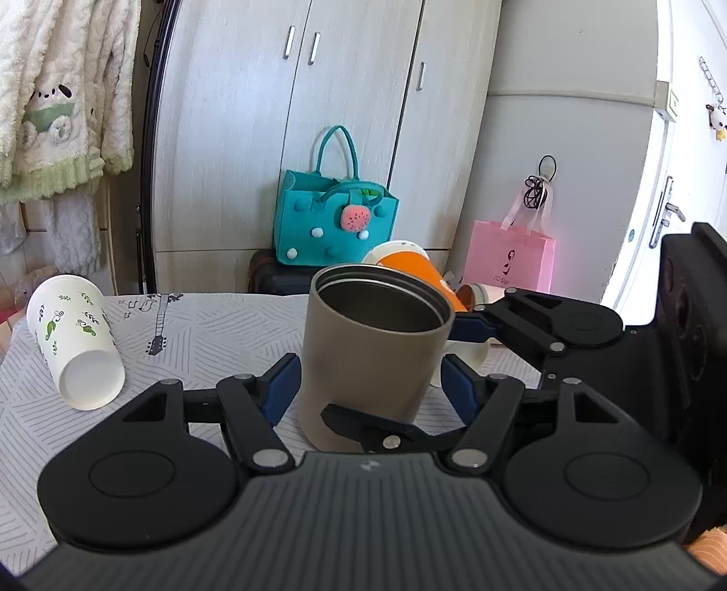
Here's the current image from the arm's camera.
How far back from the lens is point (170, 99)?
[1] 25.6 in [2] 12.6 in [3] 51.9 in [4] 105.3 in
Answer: [1] 25.6 in
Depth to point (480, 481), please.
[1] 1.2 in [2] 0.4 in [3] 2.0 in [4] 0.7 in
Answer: [3] 2.0 in
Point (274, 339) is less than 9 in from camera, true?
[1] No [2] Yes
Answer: [1] No
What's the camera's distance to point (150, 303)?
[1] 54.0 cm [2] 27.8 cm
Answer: [2] 27.8 cm
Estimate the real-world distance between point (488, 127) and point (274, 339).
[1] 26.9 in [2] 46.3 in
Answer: [2] 46.3 in
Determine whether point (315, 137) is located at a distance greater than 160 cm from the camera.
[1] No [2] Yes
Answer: [1] No
